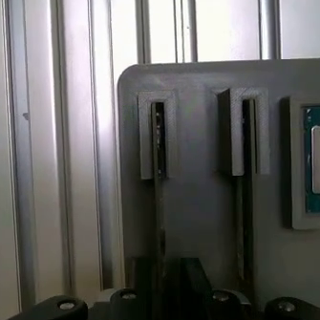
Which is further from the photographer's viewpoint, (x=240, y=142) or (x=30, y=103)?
(x=30, y=103)

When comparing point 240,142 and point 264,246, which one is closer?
point 240,142

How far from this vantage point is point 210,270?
174 mm

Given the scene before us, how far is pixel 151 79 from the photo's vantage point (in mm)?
169

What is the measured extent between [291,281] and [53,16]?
0.548 feet

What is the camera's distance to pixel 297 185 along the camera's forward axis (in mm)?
165

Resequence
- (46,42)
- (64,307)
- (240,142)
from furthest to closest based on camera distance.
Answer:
(46,42) > (240,142) > (64,307)

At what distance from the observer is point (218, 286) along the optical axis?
174 millimetres

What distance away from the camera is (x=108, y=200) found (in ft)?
0.595

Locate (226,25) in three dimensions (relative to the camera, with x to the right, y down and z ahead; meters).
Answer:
(0.031, -0.064, 0.179)

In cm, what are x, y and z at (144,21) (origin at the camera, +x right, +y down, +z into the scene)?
(-0.7, -6.6, 17.8)

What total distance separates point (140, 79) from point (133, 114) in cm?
1.6

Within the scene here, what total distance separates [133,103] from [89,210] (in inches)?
2.19

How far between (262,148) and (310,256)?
2.46 inches

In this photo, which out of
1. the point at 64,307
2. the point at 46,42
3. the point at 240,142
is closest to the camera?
the point at 64,307

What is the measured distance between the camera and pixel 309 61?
0.173 m

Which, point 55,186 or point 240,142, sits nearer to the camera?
point 240,142

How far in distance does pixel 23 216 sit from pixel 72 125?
5.1cm

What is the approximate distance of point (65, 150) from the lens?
0.180 metres

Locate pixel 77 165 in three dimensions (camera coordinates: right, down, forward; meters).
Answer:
(-0.040, 0.003, 0.179)

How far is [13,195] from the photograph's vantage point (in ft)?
0.583

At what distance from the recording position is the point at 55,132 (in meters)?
0.178

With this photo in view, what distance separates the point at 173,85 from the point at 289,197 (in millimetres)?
73
